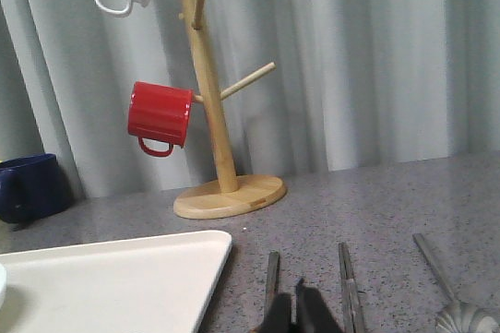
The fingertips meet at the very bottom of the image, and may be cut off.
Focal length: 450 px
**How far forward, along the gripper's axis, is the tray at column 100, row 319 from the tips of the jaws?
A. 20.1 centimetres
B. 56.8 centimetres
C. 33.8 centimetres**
A

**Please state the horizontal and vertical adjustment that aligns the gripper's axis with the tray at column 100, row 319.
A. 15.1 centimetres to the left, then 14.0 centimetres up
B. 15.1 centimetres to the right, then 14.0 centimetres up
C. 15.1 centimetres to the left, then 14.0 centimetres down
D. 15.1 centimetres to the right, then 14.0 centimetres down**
C

